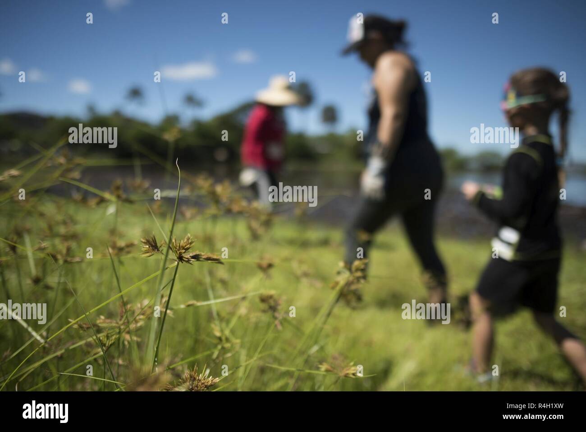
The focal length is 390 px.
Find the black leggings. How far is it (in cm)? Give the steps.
Position in the image: (411, 220)
Opposite edges: (361, 199), (444, 268)
Apparent size = √((444 - 361)² + (268 - 199)²) = 108 px
Real size ≈ 58.5 cm
Depth = focal length · real size / apparent size = 390 · 58.5 / 108 = 211.2 cm
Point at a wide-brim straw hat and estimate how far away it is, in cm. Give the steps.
Position in the image: (278, 93)
Opposite edges: (257, 93), (298, 95)
Apparent size = √((298 - 257)² + (95 - 93)²) = 41 px
Real size ≈ 38.4 cm
Depth = focal length · real size / apparent size = 390 · 38.4 / 41 = 365.3 cm
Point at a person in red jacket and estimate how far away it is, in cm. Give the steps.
Position in the image: (265, 138)
Opposite edges: (257, 197), (278, 76)
Apparent size = √((278 - 257)² + (197 - 76)²) = 123 px
Real size ≈ 108.3 cm
Depth = focal length · real size / apparent size = 390 · 108.3 / 123 = 343.4 cm
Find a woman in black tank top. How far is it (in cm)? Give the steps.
Position in the image: (395, 151)
Opposite edges: (381, 17), (432, 301)
Apparent size = √((432 - 381)² + (301 - 17)²) = 289 px
Real size ≈ 152.3 cm
Depth = focal length · real size / apparent size = 390 · 152.3 / 289 = 205.5 cm
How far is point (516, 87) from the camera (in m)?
1.61
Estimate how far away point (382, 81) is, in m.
2.00
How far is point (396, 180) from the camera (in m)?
2.05
